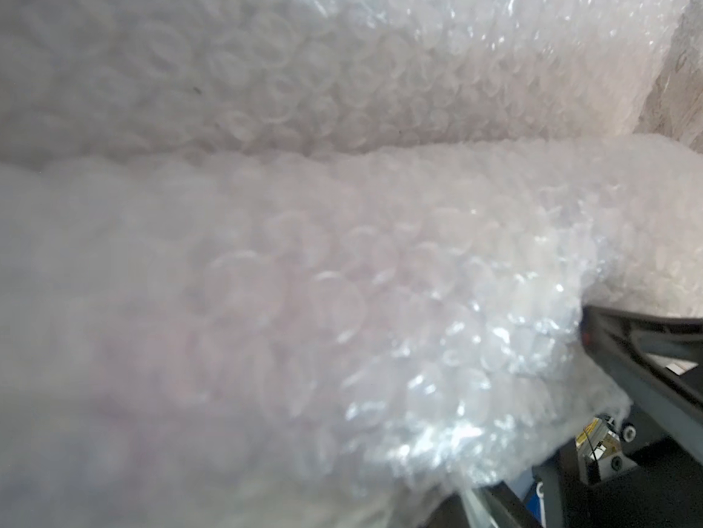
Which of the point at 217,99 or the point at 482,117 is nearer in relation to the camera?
the point at 217,99

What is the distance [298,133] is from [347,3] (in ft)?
0.090

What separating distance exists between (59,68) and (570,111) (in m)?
0.163

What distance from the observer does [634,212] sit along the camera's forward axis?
10.9 cm

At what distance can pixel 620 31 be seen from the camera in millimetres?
146

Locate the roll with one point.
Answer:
(423,261)

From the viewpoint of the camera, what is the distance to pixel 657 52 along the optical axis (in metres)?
0.174

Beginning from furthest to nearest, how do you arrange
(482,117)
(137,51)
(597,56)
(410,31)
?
(597,56) > (482,117) > (410,31) > (137,51)

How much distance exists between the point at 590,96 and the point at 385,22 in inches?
4.67

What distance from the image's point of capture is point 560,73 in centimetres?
13.6

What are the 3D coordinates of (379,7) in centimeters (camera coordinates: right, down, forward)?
(0.6, -5.3, 8.8)

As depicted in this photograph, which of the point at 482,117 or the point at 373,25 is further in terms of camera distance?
the point at 482,117

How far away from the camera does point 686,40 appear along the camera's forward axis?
0.189 meters

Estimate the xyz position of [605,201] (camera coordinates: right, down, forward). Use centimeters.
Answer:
(7.3, -1.7, 10.5)

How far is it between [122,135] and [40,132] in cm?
1.0

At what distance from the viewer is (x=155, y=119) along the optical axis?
3.12 inches

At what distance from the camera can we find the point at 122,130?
0.255 ft

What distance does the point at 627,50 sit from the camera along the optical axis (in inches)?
6.13
